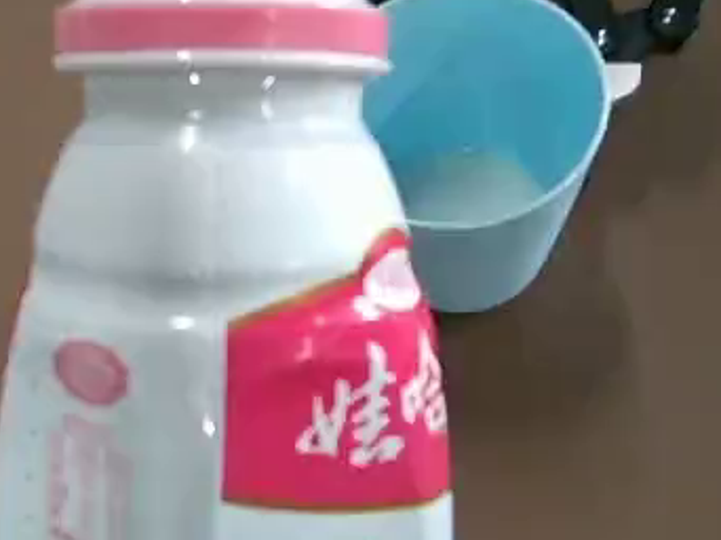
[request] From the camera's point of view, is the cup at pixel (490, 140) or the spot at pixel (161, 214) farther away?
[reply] the cup at pixel (490, 140)
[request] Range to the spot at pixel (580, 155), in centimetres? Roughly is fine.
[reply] 22 cm
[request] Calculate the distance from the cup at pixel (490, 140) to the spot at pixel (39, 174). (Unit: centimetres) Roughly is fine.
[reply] 18 cm
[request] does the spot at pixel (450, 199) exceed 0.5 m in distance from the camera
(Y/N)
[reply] N
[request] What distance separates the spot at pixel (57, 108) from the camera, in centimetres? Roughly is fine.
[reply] 34 cm
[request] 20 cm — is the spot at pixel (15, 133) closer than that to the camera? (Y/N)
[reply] N
